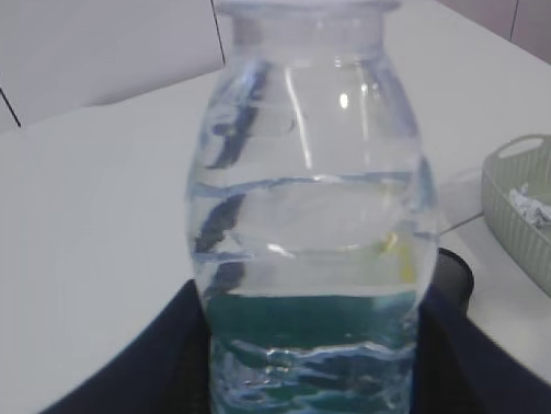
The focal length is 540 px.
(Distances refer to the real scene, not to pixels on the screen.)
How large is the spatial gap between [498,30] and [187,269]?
1.104m

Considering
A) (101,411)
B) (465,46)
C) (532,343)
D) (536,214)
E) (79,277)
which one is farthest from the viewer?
(465,46)

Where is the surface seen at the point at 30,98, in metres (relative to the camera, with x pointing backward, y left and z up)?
(-0.985, 0.439, 0.196)

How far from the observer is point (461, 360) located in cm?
8.4

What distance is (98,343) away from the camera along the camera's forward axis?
26.62 inches

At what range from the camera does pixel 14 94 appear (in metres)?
0.970

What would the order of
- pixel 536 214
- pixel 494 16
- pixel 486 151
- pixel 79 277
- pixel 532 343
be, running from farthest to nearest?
pixel 494 16 > pixel 486 151 > pixel 79 277 > pixel 536 214 > pixel 532 343

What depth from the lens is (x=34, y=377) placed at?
655 millimetres

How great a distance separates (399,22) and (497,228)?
62.2 cm

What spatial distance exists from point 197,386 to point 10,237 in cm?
81.0

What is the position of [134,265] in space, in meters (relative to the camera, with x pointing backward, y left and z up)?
(-0.754, 0.193, -0.079)

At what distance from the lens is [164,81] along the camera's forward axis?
1.069 m

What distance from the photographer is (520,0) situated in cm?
134.9

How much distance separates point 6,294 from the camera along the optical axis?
0.749m

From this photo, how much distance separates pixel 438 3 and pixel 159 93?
25.67 inches

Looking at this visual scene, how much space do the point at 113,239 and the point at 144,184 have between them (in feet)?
0.373

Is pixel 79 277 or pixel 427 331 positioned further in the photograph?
pixel 79 277

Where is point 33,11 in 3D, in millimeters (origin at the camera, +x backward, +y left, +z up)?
(-894, 396, 321)

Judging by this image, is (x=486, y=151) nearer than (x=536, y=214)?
No

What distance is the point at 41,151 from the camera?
3.157ft

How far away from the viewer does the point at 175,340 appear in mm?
94

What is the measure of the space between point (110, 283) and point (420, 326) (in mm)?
684

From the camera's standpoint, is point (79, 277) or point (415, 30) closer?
point (79, 277)
